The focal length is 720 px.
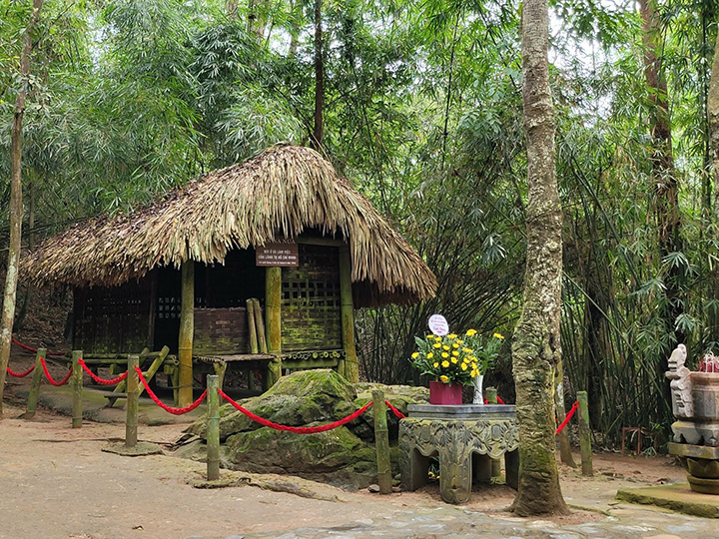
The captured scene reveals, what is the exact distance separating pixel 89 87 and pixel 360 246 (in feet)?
16.0

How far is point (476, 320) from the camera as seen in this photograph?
10962 mm

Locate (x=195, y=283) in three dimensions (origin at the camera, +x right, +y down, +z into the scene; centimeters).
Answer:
(-258, 23, 1133)

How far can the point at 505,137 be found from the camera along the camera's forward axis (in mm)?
8650

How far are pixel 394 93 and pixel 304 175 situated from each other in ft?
11.4

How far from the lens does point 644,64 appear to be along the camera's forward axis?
961 cm

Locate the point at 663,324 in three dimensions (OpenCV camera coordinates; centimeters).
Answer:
(351, 64, 823)

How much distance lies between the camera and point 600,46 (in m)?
9.03

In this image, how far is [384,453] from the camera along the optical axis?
578 cm

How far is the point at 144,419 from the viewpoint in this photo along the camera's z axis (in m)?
8.47

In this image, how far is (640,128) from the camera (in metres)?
8.59

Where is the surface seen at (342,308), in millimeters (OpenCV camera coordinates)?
(-238, 540, 9842)

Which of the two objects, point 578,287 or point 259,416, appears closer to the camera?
point 259,416

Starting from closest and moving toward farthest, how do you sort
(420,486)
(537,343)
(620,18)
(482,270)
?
1. (537,343)
2. (420,486)
3. (620,18)
4. (482,270)

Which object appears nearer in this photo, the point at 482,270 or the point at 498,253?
the point at 498,253

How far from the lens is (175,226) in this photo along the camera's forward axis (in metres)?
8.52

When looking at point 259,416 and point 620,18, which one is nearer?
point 259,416

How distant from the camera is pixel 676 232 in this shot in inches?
327

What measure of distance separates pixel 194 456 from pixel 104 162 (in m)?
5.33

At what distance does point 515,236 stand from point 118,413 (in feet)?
18.1

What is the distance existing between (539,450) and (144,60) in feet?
26.7

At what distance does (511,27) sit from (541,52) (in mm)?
4486

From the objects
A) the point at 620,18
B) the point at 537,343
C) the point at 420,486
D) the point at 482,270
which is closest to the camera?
the point at 537,343
